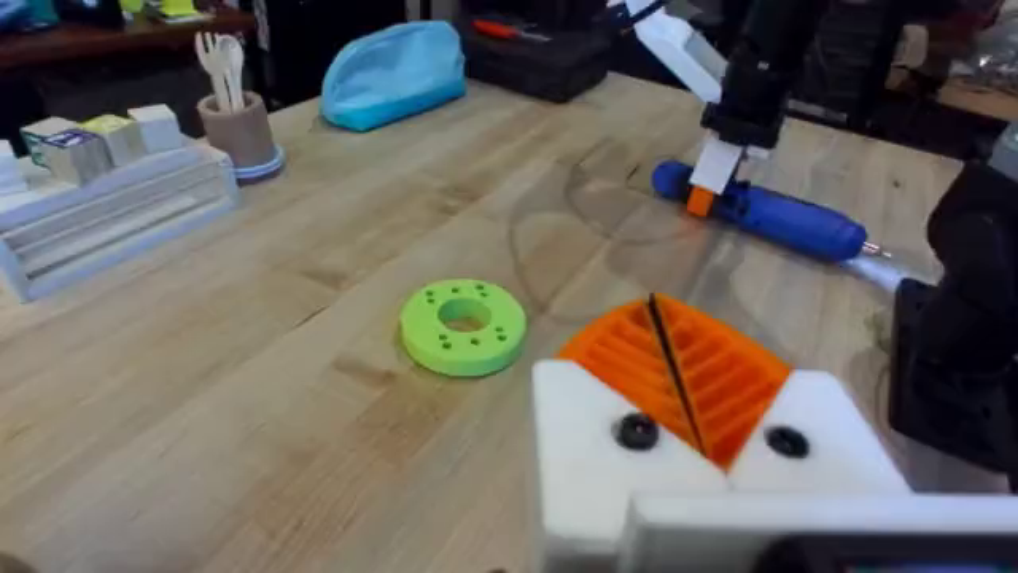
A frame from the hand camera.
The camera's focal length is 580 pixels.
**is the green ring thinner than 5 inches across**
Yes.

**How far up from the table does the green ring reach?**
0.8 inches.

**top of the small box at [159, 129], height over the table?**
3.2 inches.

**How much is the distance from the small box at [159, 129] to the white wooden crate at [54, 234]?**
4.6 inches.

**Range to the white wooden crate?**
16.9 inches.

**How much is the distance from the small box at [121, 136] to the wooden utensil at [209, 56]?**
5.3 inches.

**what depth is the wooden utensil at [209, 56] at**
21.7 inches.

